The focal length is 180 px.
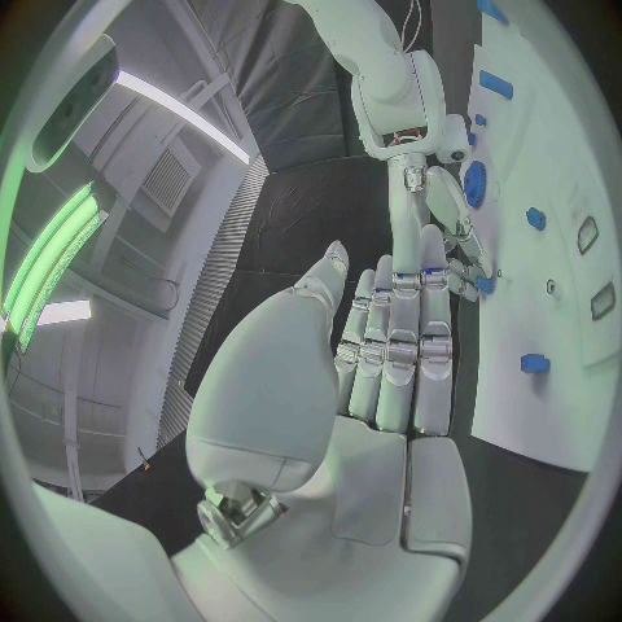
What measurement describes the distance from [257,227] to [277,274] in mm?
418

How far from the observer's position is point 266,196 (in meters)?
1.26

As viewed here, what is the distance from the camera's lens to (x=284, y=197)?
1.17 meters

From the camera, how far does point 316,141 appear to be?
104.7 cm

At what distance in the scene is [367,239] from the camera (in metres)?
0.84

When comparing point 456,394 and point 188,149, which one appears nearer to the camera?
point 456,394

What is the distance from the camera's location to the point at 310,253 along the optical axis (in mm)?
953

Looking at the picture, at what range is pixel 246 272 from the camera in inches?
44.86

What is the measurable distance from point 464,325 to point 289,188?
4.196 ft

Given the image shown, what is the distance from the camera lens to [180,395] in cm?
116.3

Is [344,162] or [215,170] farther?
[215,170]

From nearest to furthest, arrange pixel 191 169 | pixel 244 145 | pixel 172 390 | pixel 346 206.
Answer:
pixel 346 206
pixel 172 390
pixel 191 169
pixel 244 145

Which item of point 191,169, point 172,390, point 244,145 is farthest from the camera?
point 244,145

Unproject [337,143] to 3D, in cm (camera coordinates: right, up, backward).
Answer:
(16.3, 95.6, -101.4)

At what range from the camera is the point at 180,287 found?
1.54 m

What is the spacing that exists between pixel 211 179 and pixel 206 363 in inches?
70.54

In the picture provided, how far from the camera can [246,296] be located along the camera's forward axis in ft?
3.52

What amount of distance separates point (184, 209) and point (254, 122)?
1.24 meters

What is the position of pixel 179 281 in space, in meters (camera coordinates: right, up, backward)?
(-1.460, 0.266, -1.560)

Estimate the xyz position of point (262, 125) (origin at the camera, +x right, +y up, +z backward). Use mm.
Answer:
(-404, 1168, -1034)

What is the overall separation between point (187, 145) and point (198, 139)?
0.18 metres

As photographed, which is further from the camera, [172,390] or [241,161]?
[241,161]

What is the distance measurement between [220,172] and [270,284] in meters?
1.66
